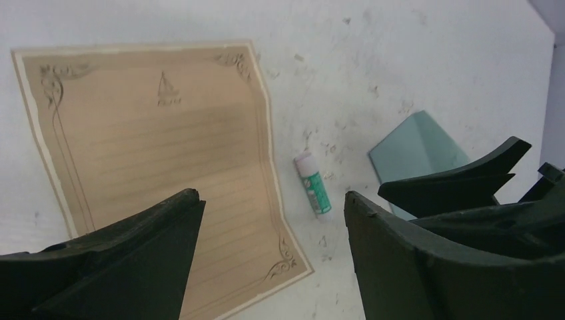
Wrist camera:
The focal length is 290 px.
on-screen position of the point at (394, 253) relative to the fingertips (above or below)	below
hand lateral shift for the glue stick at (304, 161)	right: 0.030 meters
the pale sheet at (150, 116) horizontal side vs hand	left
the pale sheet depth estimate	0.245 meters
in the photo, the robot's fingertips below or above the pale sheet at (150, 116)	below
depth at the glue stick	0.314 meters
